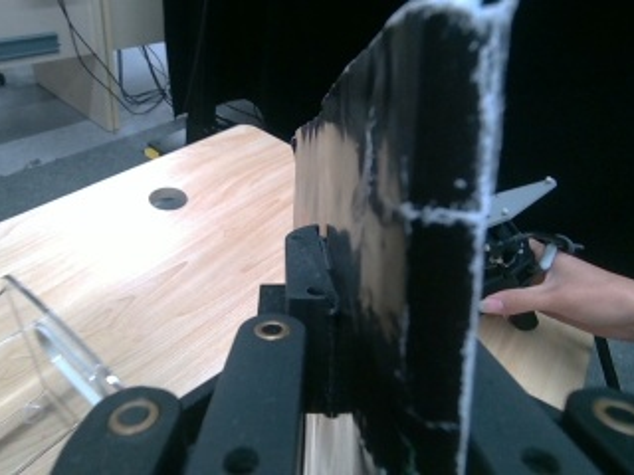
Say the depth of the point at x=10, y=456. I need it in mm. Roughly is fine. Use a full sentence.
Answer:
The point at x=10, y=456 appears at a camera distance of 298 millimetres.
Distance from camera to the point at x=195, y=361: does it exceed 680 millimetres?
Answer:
no
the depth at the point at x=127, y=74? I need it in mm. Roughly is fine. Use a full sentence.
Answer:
The point at x=127, y=74 has a depth from the camera of 1840 millimetres.
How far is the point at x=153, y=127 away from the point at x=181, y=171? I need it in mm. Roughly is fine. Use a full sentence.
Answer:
The segment joining the point at x=153, y=127 and the point at x=181, y=171 has a length of 1374 millimetres.
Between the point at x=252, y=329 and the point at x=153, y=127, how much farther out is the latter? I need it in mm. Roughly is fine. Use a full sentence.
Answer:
Relative to the point at x=252, y=329, the point at x=153, y=127 is further back by 1747 millimetres.
